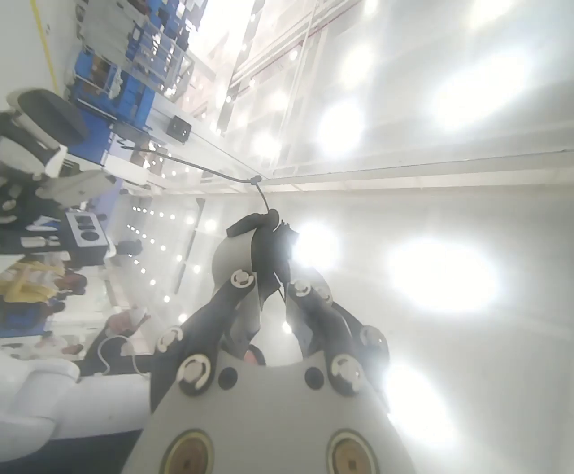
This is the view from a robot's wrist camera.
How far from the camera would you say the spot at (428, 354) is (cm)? 395.9 centimetres, roughly.
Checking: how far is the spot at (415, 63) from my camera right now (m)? The camera is 5.186 metres from the spot at (415, 63).
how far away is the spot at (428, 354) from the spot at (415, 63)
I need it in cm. 693.7 centimetres or so.
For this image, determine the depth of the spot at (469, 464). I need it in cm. The camera is 341.9 centimetres from the spot at (469, 464).
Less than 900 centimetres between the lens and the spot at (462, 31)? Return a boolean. true
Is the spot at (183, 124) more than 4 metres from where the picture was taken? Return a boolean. true
